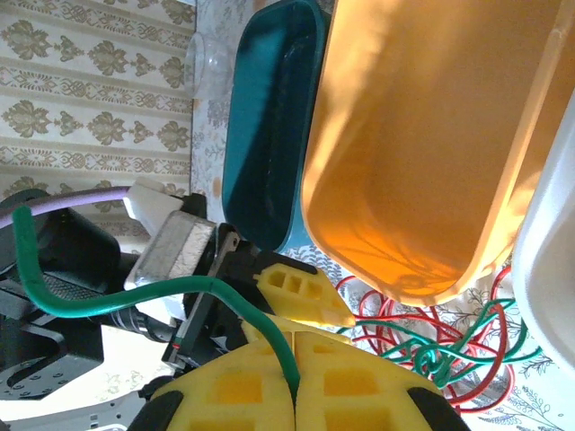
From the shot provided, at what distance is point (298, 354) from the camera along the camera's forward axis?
0.076 meters

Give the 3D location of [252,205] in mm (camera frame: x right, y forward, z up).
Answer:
(-48, 456, 13)

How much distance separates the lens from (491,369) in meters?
0.221

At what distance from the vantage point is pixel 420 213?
276 millimetres

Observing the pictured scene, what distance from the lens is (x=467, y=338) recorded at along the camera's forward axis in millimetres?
235

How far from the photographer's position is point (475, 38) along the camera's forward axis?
0.238 meters

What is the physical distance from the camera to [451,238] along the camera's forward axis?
0.837 ft

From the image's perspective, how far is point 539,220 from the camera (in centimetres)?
15.5

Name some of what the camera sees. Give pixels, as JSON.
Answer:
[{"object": "green cable", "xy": [136, 291]}]

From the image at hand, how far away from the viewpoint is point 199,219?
17.2 cm

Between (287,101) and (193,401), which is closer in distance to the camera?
(193,401)

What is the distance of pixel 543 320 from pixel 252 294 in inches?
5.81

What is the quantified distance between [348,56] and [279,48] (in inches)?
6.61

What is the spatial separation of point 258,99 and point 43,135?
0.492 metres

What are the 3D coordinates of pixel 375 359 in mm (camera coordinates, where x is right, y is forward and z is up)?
(18, 73, -30)

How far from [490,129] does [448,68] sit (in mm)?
59

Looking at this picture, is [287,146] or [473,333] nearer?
[473,333]

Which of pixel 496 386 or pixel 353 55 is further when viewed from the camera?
pixel 353 55
